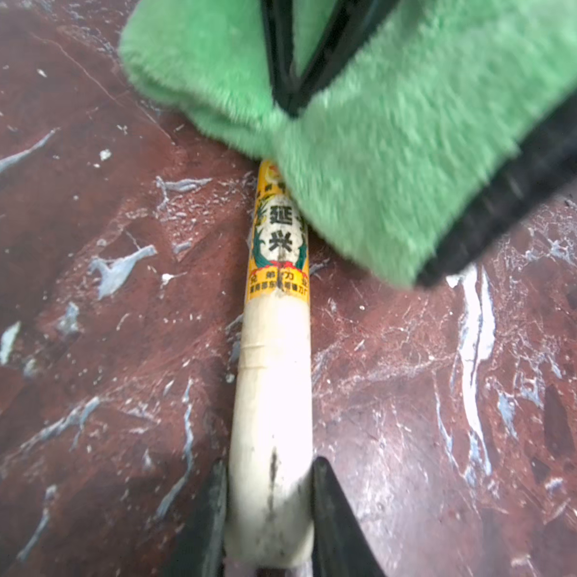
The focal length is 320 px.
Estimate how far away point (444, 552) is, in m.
0.108
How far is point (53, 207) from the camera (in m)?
0.122
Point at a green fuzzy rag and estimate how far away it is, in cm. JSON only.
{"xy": [383, 150], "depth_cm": 9.0}
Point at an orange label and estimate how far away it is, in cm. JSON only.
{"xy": [278, 240], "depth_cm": 11.2}
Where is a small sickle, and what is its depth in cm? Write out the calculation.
Location: (271, 400)
Edges: (237, 365), (310, 365)
Size in the image = 310 - 237 = 73 px
Real size ≈ 2.2 cm
Distance = focal length * real size / size in the image = 320 * 2.2 / 73 = 9.6 cm
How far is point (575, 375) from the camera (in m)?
0.153
